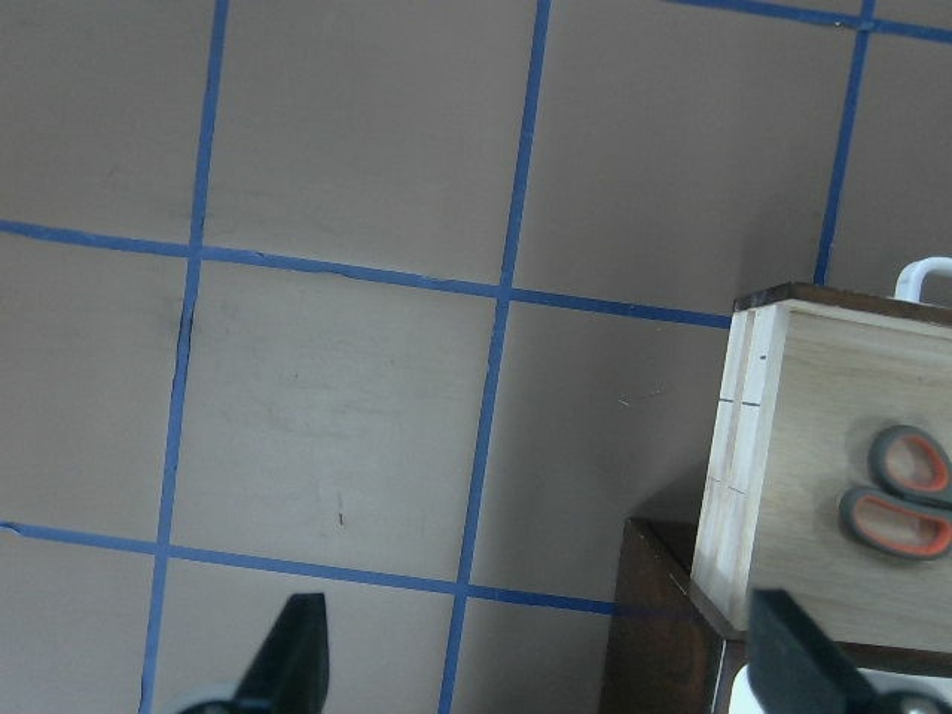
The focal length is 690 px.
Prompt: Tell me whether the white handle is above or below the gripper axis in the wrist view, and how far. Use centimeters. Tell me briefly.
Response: Move 8.1 cm up.

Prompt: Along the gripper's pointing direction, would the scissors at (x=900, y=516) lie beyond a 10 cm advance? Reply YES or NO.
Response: YES

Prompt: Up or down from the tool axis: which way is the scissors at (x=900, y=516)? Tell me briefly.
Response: Go down.

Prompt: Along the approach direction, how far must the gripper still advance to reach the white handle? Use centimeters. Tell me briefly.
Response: 23.8 cm forward.

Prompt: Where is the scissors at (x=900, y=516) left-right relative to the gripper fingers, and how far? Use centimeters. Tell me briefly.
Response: My estimate is 24.5 cm to the right.

